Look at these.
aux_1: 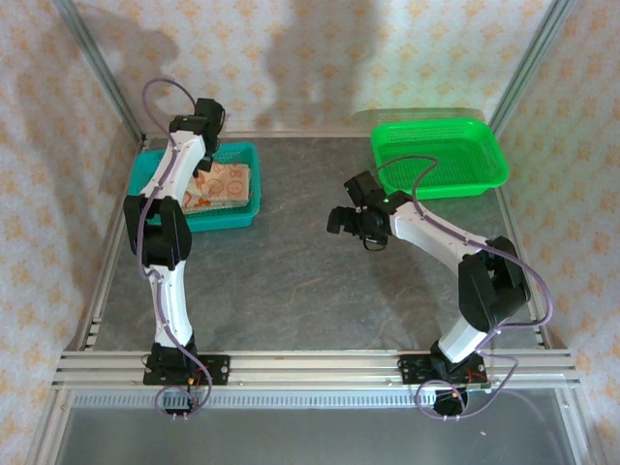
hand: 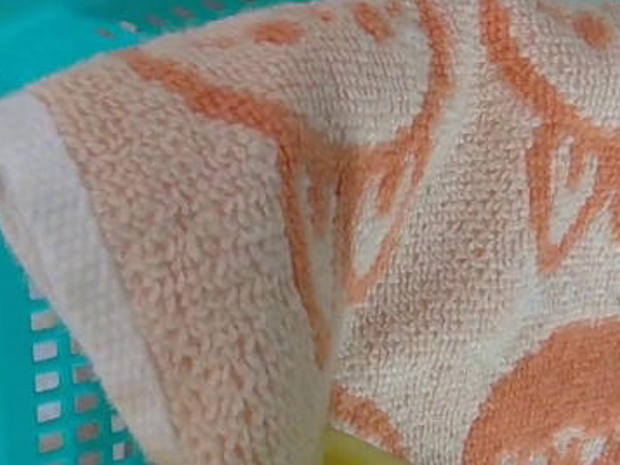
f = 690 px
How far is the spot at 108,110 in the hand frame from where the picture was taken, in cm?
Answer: 7.2 centimetres, roughly.
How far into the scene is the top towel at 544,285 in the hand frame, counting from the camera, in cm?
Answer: Maybe 10.2 centimetres.
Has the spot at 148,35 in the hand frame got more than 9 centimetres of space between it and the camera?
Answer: Yes
